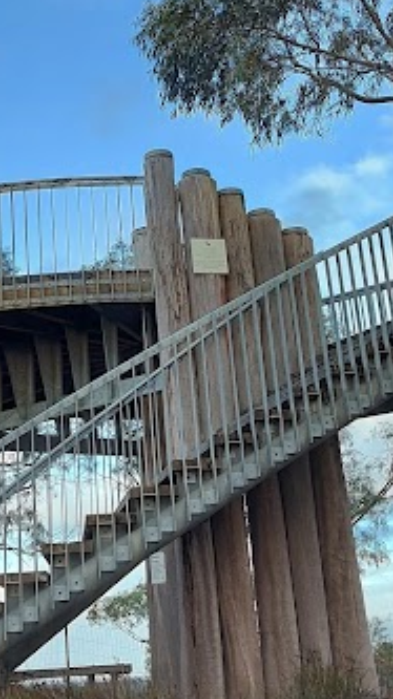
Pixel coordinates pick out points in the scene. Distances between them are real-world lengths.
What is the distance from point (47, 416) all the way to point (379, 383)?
3490mm

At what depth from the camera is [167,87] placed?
45.8 ft

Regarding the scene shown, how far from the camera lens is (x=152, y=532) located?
9312 millimetres

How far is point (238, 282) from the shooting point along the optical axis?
11.8 m

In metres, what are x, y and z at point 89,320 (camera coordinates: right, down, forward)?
(-1.35, -0.37, 14.31)

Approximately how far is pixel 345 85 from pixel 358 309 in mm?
3911

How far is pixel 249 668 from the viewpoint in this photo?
10307mm

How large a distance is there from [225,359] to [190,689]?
3016mm

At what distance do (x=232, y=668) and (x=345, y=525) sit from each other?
92.8 inches

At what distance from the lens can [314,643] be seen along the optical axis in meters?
11.3

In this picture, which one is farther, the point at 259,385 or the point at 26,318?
the point at 26,318

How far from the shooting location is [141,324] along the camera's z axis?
47.6ft

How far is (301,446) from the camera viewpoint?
10316mm

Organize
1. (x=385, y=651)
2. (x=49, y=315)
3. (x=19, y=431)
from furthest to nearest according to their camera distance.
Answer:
(x=385, y=651) > (x=49, y=315) > (x=19, y=431)

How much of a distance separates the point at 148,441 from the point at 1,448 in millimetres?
1551

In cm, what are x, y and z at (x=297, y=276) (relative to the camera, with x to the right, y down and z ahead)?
(101, -75, 1154)

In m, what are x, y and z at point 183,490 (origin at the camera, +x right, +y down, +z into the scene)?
(-0.11, 1.15, 9.47)

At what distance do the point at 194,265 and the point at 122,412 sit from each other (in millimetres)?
2316

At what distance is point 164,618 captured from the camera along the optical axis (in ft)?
37.1

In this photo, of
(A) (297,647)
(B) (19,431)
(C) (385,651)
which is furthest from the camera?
(C) (385,651)

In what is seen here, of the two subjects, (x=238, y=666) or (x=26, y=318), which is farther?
(x=26, y=318)

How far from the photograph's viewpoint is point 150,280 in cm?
1351

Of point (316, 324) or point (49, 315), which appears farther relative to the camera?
point (49, 315)
